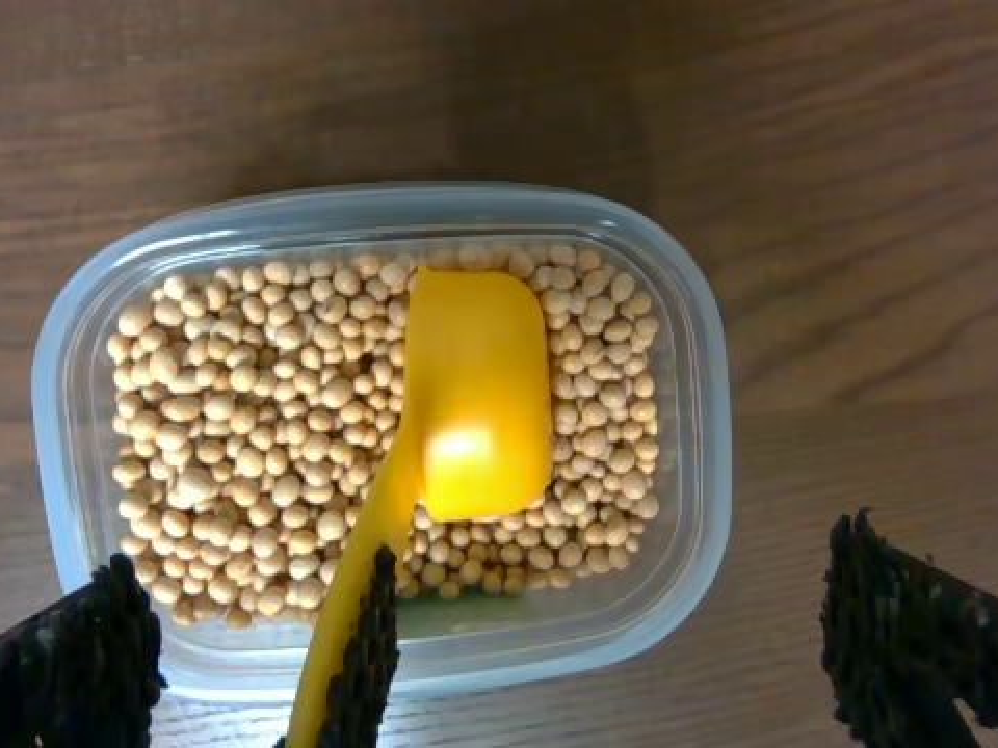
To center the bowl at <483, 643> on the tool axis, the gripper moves 0.3 cm right and 5.9 cm down.
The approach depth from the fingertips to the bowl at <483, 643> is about 5.1 cm.
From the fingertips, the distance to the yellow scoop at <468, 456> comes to 5.8 cm.
